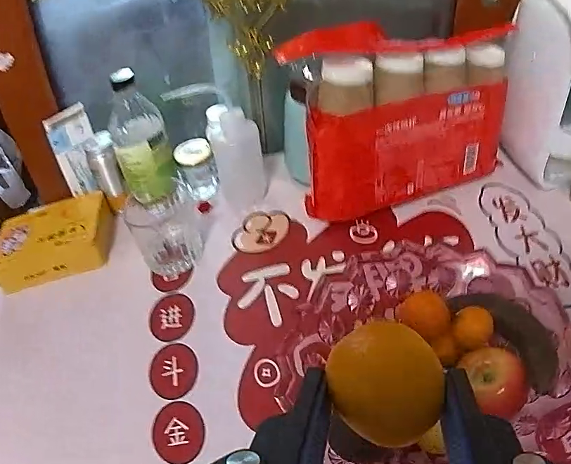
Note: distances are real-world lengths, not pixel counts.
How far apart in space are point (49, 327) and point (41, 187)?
25.4cm

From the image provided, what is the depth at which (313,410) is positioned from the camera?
0.308ft

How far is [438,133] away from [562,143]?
6.91 inches

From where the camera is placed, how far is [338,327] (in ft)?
1.28

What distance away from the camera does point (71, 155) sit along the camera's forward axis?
1.895 feet

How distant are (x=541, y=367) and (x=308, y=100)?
13.87 inches

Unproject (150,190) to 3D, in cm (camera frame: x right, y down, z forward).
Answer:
(-18.2, -5.6, 55.6)

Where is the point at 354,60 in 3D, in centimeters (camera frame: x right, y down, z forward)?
(6.6, -18.4, 43.1)

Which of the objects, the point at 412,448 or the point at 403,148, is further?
the point at 403,148

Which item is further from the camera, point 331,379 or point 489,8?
point 489,8

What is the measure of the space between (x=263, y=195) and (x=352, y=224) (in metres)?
0.13

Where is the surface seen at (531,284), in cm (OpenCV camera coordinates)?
(23.5, 4.8, 36.4)

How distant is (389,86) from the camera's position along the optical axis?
1.481 ft

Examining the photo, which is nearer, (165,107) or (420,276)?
(420,276)

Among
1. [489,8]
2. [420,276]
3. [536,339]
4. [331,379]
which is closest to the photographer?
[331,379]

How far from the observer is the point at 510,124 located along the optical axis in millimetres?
566

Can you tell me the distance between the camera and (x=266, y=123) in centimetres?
66.7

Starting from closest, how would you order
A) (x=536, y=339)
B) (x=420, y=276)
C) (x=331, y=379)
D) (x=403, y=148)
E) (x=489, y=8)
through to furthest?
(x=331, y=379)
(x=536, y=339)
(x=420, y=276)
(x=403, y=148)
(x=489, y=8)

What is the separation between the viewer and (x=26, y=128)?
55.7 cm

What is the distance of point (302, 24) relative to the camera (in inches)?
22.16

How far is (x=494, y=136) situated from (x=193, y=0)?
455 mm

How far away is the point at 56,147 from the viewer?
0.56m

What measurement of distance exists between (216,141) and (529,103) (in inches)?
16.49
